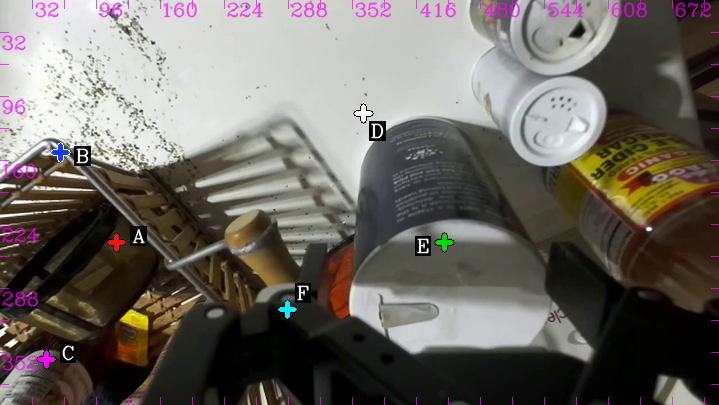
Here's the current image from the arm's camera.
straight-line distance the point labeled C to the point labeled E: 326mm
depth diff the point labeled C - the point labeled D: 41mm
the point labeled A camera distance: 270mm
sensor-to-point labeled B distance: 184mm
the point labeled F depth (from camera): 109mm
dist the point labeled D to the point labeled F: 184mm
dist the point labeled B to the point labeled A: 103mm
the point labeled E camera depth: 156mm
